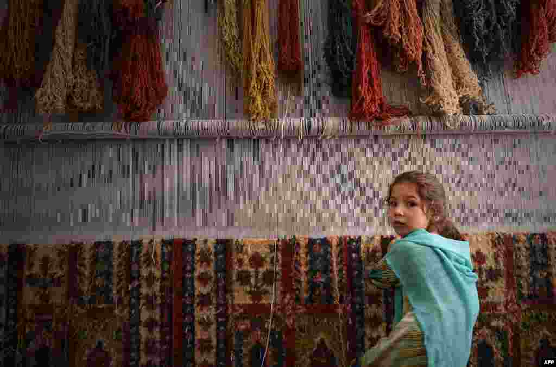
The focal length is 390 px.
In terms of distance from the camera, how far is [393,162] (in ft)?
5.42

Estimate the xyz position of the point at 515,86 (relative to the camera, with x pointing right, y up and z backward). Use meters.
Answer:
(1.06, 0.43, -1.74)

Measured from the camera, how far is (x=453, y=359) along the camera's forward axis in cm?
112

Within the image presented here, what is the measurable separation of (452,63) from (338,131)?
0.58 metres

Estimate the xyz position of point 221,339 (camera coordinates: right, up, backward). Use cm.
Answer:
(-22, -61, -153)

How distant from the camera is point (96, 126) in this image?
1.58 metres

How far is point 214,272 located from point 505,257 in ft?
3.87

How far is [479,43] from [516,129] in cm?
39

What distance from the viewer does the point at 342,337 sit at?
1524 mm

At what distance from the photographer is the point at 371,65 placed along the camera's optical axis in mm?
1592

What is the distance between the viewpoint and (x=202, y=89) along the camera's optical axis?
1707 millimetres

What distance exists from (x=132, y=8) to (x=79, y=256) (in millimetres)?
1000

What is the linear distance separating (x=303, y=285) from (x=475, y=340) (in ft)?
2.33

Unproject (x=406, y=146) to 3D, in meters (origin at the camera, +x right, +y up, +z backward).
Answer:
(0.55, 0.16, -1.67)

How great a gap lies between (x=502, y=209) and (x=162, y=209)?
4.69 ft

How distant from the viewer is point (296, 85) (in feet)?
5.61

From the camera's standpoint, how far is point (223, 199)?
163cm

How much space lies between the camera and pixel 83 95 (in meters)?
1.60
